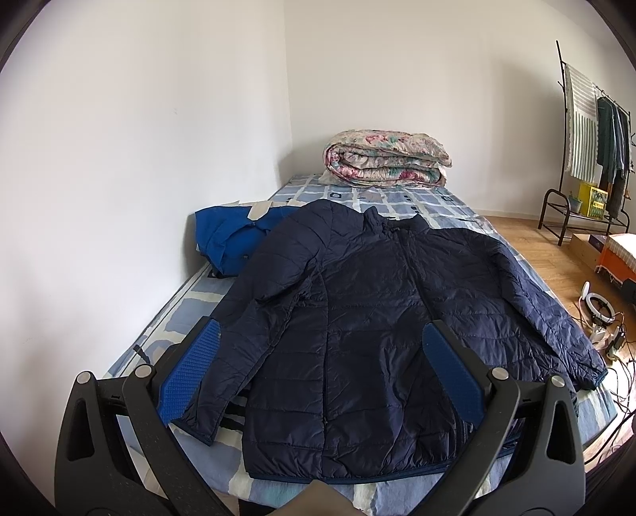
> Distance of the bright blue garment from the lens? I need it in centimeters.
58.9 centimeters
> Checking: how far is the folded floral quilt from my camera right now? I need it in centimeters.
120.2 centimeters
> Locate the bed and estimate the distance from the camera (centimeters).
(382, 199), 107.7 centimeters
